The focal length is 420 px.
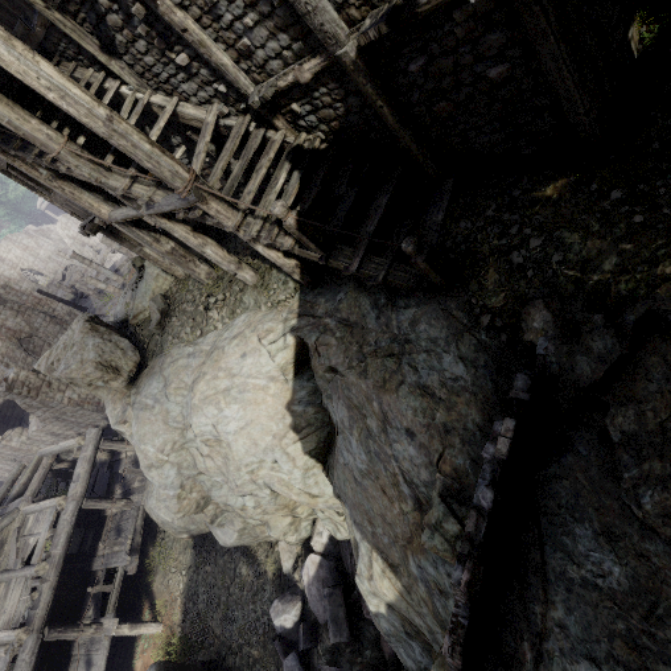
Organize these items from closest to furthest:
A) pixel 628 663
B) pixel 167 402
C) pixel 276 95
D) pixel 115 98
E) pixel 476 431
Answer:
pixel 628 663
pixel 476 431
pixel 276 95
pixel 115 98
pixel 167 402

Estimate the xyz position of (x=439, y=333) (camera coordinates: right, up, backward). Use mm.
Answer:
(1650, 38, -6565)

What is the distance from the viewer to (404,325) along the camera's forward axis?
23.3ft

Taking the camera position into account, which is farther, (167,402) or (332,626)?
(167,402)

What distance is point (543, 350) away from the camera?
5152 mm

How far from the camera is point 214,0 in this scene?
5955 millimetres

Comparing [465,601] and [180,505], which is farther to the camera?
[180,505]

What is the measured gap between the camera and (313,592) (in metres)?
11.1

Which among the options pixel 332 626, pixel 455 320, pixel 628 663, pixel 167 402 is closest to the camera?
pixel 628 663

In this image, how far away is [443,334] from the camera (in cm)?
650

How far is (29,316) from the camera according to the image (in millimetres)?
32424

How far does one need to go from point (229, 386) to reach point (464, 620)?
292 inches

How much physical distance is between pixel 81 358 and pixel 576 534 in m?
13.4

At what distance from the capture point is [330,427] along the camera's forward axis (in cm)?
907

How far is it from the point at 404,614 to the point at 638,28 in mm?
9524

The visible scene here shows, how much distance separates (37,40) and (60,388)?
61.2 feet

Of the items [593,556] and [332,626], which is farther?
[332,626]

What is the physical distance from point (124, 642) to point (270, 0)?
883 inches

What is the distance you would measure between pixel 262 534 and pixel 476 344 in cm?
1026

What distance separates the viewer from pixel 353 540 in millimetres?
8068

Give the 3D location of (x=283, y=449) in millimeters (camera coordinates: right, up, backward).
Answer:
(-1125, -2528, -9581)

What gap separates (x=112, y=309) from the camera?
3378 cm

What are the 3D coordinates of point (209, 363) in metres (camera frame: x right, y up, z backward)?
(-3.17, -0.71, -10.99)
